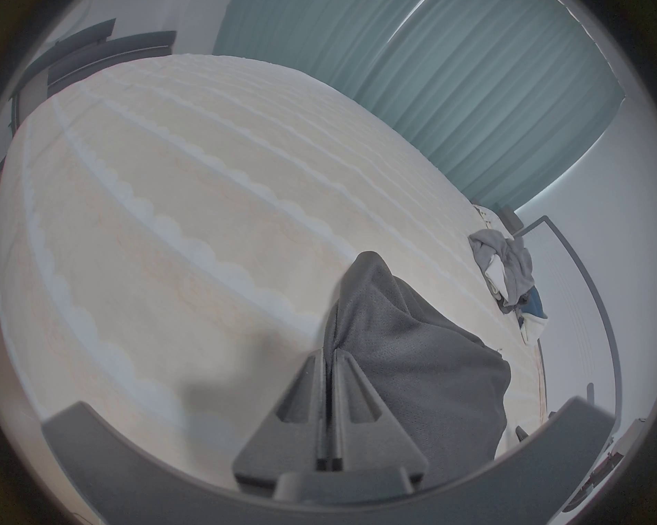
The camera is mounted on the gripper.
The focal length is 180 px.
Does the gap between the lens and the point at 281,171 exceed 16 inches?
no
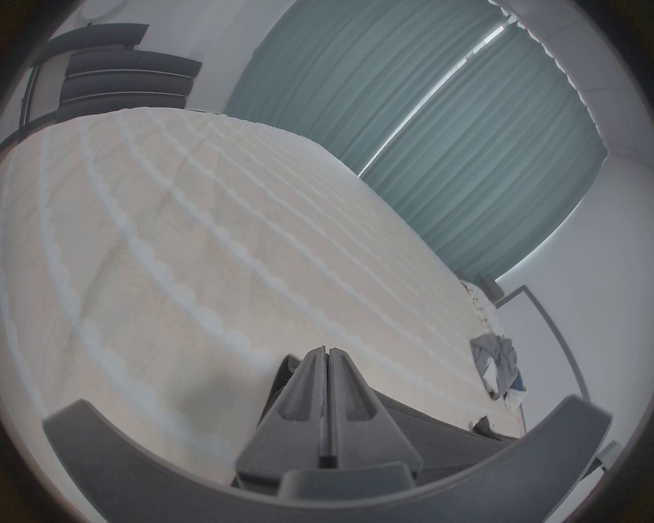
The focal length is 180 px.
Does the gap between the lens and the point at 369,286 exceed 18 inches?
no
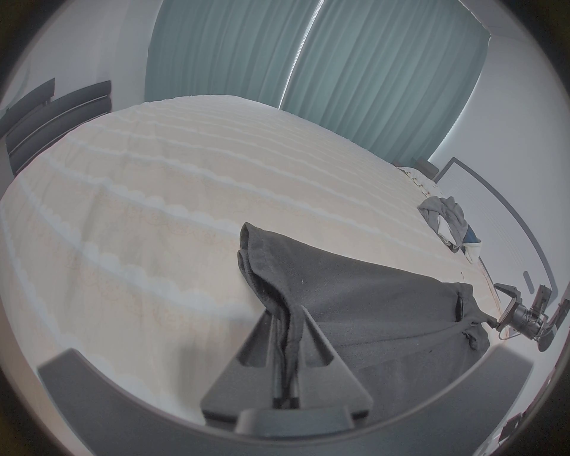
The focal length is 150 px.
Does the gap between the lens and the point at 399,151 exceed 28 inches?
yes
